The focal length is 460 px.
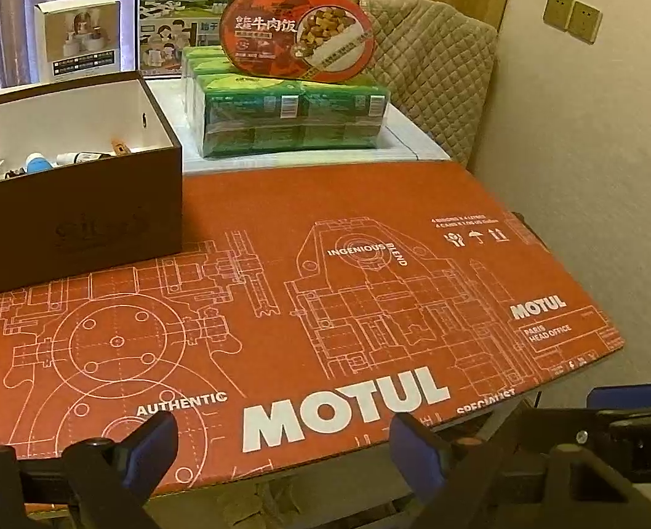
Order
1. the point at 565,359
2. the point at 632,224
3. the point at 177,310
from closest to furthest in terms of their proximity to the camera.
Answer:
the point at 177,310
the point at 565,359
the point at 632,224

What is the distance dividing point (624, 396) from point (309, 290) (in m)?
0.302

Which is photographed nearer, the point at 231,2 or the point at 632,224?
the point at 231,2

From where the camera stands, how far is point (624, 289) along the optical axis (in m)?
0.923

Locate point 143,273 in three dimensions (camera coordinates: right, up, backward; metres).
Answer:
(-0.174, -0.007, -0.417)

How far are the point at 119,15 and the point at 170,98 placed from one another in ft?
0.602

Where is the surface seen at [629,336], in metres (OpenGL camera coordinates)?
(0.736, -0.151, -0.918)

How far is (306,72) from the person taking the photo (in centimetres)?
61.1

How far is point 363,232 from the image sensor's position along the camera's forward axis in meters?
0.528

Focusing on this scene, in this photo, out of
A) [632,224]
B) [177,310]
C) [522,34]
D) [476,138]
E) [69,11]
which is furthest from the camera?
[476,138]

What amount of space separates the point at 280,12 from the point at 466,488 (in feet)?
2.071

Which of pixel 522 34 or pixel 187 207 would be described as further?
pixel 522 34

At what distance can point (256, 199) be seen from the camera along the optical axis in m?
0.546

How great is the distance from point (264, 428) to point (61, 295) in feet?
0.753

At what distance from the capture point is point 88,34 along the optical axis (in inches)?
24.58

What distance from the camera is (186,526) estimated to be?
57.1 cm

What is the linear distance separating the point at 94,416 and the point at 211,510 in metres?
0.393

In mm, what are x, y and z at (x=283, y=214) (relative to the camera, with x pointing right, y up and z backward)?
(-48, 58, -530)

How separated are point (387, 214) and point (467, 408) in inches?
10.95

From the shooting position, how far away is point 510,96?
3.736 feet

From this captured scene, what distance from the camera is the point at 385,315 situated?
1.403ft

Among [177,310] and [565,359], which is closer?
[177,310]

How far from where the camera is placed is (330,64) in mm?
611
